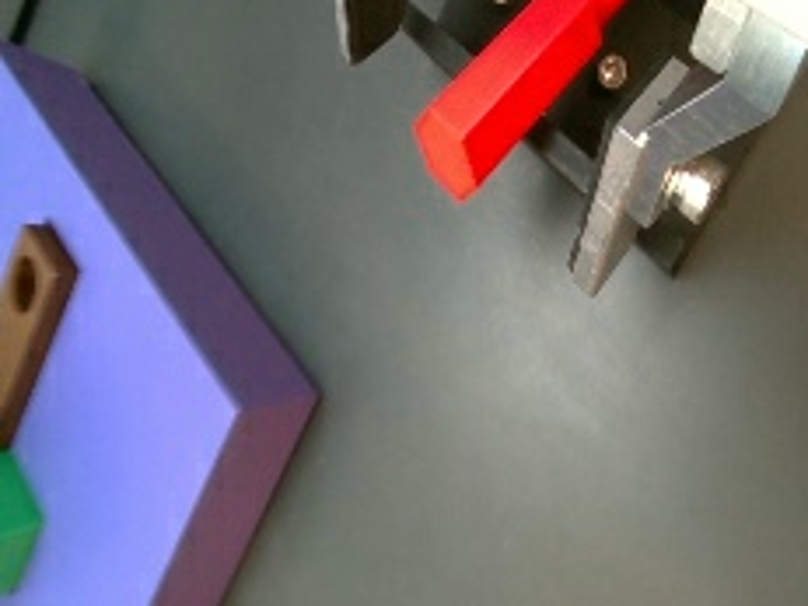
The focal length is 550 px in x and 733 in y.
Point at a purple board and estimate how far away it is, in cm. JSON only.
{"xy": [162, 422], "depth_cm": 21.2}
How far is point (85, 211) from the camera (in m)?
0.240
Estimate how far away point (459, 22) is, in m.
0.224
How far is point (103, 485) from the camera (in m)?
0.223
